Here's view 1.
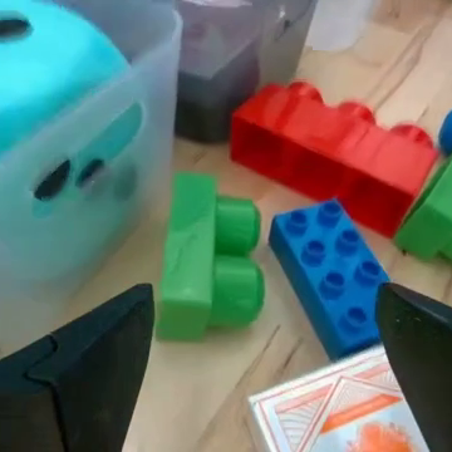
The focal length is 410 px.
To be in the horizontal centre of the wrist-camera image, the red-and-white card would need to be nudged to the left.
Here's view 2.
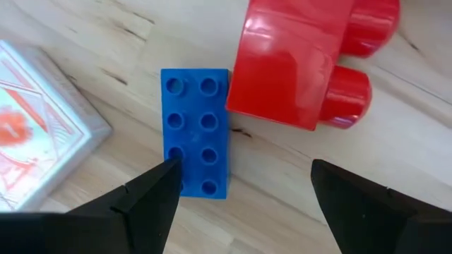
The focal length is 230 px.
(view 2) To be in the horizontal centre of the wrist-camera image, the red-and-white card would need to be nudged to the right.
